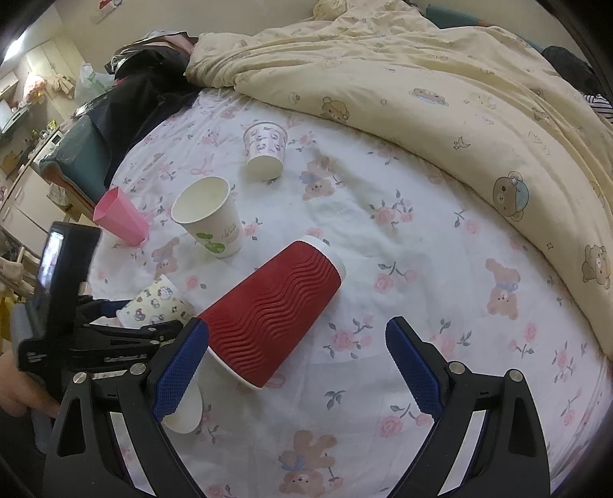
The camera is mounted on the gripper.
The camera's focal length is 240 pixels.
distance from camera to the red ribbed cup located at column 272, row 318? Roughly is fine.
17 centimeters.
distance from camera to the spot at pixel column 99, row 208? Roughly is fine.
28 centimeters.
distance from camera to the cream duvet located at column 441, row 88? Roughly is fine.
25 centimeters.
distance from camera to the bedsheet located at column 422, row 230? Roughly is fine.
23 centimeters.
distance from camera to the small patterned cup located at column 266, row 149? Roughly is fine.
29 centimeters.
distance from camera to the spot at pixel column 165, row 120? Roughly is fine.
54 centimeters.
